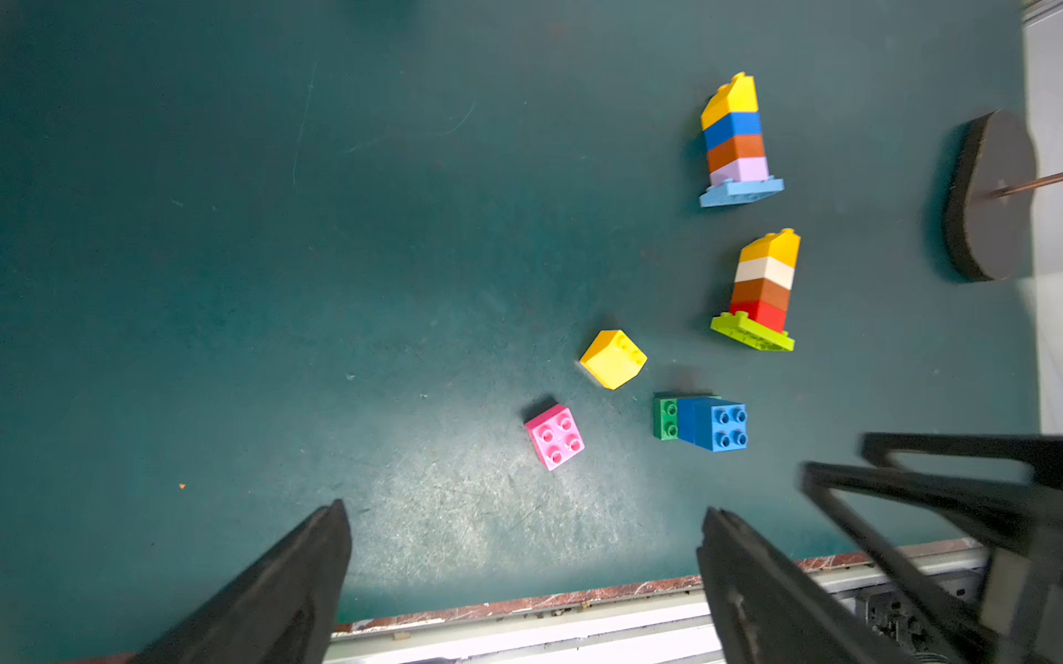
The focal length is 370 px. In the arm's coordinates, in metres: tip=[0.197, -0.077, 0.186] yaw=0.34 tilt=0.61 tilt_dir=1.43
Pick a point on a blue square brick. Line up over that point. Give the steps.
Blue square brick: pixel (710, 418)
Going straight down, the gripper lands at: (450, 415)
Offset right in the image ≈ 0.184 m
Offset up in the image ≈ -0.004 m
Image right, in the arm's axes = (cos(yaw), sin(yaw)) = (cos(0.34), sin(0.34)) = (0.943, 0.333)
Image up, in the arm's axes = (-sin(yaw), cos(yaw)) = (-0.333, 0.943)
Move = offset right · image right + offset up · image up = 0.184 · (0.943, 0.333) + (-0.004) · (-0.333, 0.943) = (0.175, 0.058) m
Goal = tip + move = (0.197, -0.077) + (0.175, 0.058) = (0.372, -0.019) m
Length of the move = √(0.175² + 0.058²) = 0.184 m
Lined up to begin with (within 0.02 m)? 0.184 ≥ 0.02, so no
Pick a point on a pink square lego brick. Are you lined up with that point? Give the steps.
Pink square lego brick: pixel (551, 430)
Going straight down, the gripper lands at: (450, 415)
Offset right in the image ≈ 0.068 m
Offset up in the image ≈ -0.009 m
Image right, in the arm's axes = (cos(yaw), sin(yaw)) = (cos(0.34), sin(0.34)) = (0.943, 0.333)
Image up, in the arm's axes = (-sin(yaw), cos(yaw)) = (-0.333, 0.943)
Move = offset right · image right + offset up · image up = 0.068 · (0.943, 0.333) + (-0.009) · (-0.333, 0.943) = (0.067, 0.014) m
Goal = tip + move = (0.197, -0.077) + (0.067, 0.014) = (0.264, -0.063) m
Length of the move = √(0.067² + 0.014²) = 0.068 m
Lined up (within 0.02 m)? 0.068 ≥ 0.02, so no
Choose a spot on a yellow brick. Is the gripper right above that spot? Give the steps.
Yellow brick: pixel (614, 361)
Going straight down, the gripper lands at: (450, 415)
Offset right in the image ≈ 0.116 m
Offset up in the image ≈ 0.036 m
Image right, in the arm's axes = (cos(yaw), sin(yaw)) = (cos(0.34), sin(0.34)) = (0.943, 0.333)
Image up, in the arm's axes = (-sin(yaw), cos(yaw)) = (-0.333, 0.943)
Move = offset right · image right + offset up · image up = 0.116 · (0.943, 0.333) + 0.036 · (-0.333, 0.943) = (0.097, 0.073) m
Goal = tip + move = (0.197, -0.077) + (0.097, 0.073) = (0.294, -0.004) m
Length of the move = √(0.097² + 0.073²) = 0.121 m
Lined up (within 0.02 m)? 0.121 ≥ 0.02, so no
